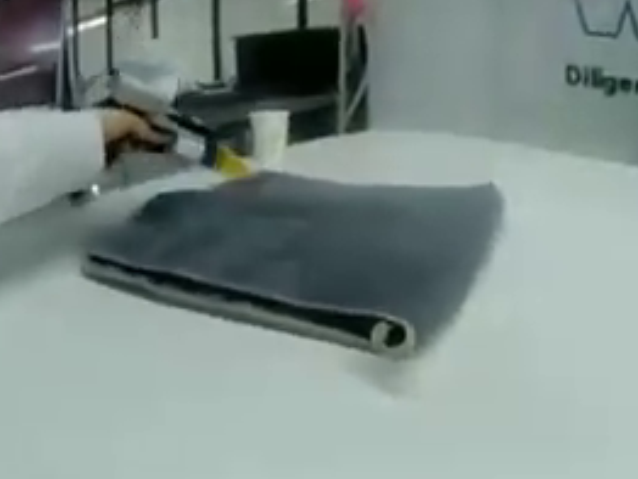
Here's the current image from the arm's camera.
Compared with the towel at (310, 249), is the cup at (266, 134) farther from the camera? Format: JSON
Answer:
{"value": true}
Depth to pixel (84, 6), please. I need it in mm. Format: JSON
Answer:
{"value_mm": 5484}
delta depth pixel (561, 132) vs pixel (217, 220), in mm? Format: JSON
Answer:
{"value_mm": 1989}
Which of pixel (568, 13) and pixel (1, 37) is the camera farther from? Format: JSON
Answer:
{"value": "pixel (568, 13)"}
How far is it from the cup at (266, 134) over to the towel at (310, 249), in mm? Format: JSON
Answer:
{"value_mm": 505}
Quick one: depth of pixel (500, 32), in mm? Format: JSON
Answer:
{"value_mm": 2546}
